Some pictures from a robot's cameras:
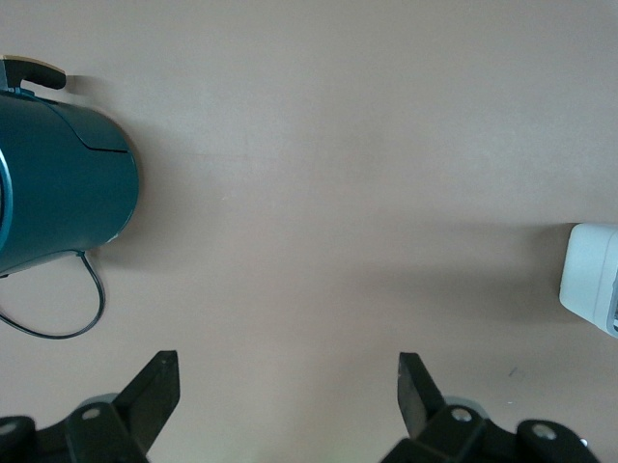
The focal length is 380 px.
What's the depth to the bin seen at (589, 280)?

21.1 in.

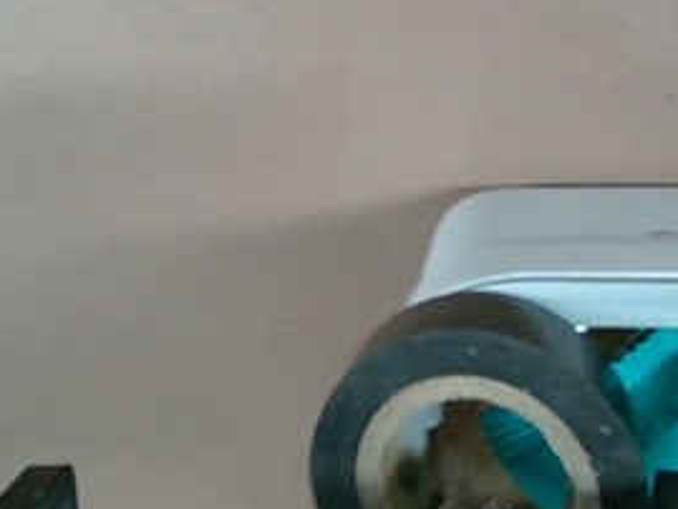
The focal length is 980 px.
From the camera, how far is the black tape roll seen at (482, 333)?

5.6 in.

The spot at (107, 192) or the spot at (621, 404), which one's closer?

The spot at (621, 404).

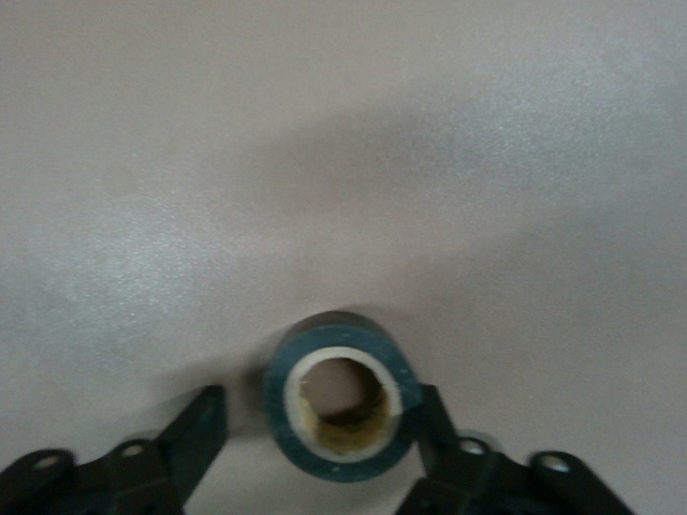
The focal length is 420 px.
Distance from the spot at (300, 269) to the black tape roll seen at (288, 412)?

1.8 in.

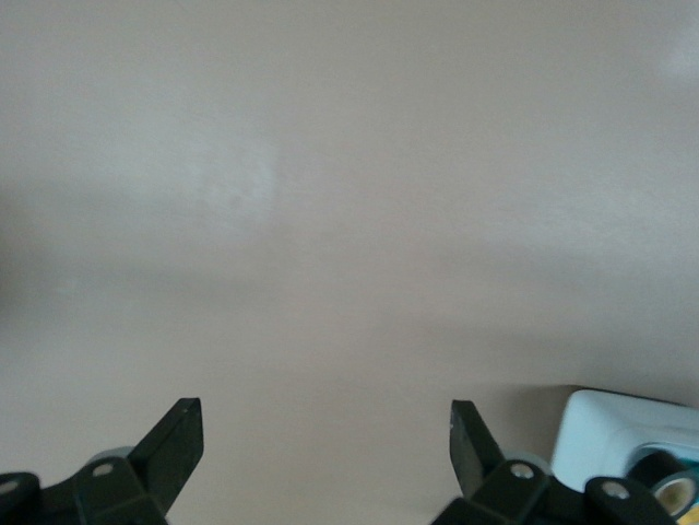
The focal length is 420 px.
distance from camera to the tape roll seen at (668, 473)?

11.5 in.

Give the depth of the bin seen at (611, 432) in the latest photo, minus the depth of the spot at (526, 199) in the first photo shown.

-9.4 in.

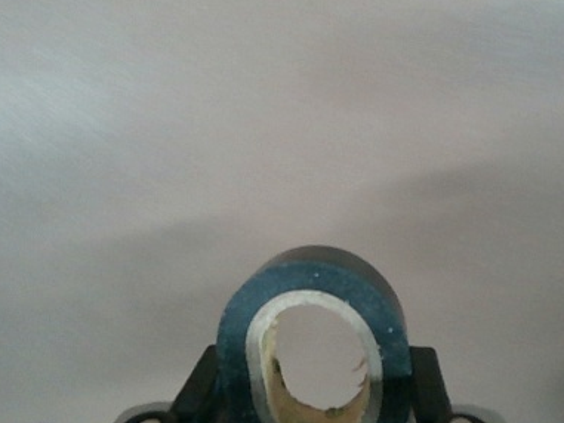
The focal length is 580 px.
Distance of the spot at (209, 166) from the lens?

9.6 in.

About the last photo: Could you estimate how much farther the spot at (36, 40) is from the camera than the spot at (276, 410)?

3.7 in.

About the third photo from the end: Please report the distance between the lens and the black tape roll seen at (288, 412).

4.9 in.

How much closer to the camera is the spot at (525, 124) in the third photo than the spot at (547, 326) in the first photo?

18.8 in.

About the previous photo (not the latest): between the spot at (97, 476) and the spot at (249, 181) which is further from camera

The spot at (249, 181).

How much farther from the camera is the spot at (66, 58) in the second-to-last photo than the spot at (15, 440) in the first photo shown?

13.1 in.

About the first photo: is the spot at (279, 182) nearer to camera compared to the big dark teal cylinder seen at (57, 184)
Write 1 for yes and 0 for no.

0

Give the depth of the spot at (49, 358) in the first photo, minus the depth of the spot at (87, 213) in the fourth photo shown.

8.2 in.

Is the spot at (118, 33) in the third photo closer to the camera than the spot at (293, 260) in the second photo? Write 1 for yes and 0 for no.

1

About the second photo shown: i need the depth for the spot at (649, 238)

7.4 in.

